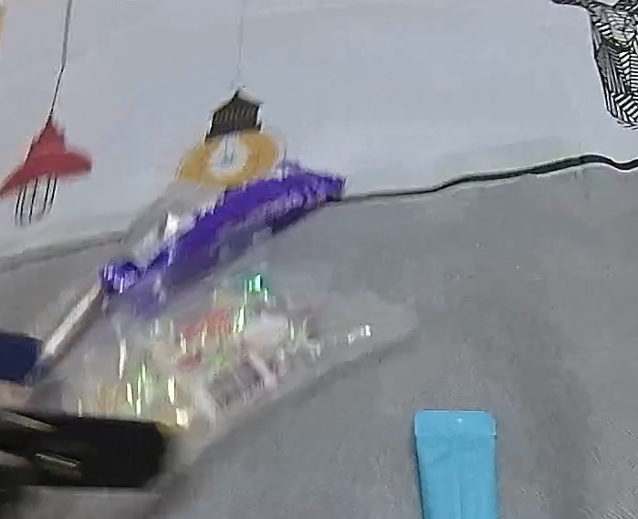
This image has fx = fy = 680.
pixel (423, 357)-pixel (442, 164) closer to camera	Pixel (423, 357).
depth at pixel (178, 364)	24.8 cm.
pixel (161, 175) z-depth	39.4 cm.
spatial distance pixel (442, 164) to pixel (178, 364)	16.9 cm.
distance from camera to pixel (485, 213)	29.6 cm.
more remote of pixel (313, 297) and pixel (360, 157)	Pixel (360, 157).
